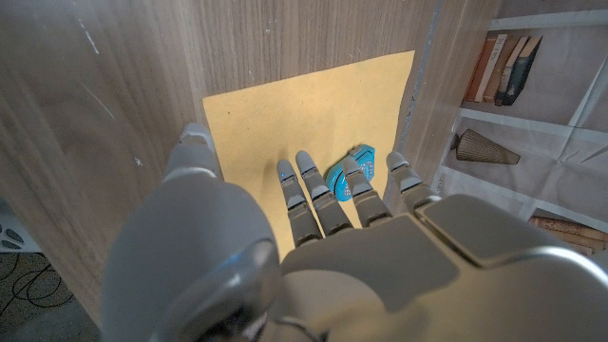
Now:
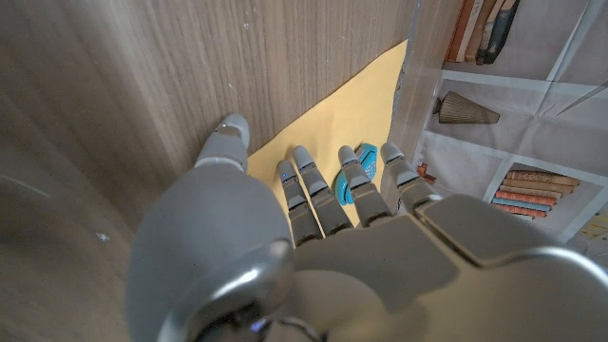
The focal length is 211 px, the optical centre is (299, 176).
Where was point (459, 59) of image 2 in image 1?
[477, 99]
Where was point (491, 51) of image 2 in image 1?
[510, 94]
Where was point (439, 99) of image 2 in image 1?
[457, 135]
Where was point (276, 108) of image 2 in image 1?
[286, 101]
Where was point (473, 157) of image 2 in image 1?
[492, 197]
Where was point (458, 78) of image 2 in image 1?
[476, 117]
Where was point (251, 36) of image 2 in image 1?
[270, 39]
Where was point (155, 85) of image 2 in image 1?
[196, 59]
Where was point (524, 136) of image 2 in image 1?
[547, 181]
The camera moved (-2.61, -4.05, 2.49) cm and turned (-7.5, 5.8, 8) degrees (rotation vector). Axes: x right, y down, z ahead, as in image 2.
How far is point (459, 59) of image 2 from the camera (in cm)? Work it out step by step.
Same point in image 1: (477, 99)
Lens distortion: small, but non-square pixels can throw off triangulation
Estimated depth ~ 48.2 cm
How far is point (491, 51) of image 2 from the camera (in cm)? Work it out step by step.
Same point in image 1: (510, 94)
Lens distortion: small, but non-square pixels can throw off triangulation
Estimated depth ~ 43.9 cm
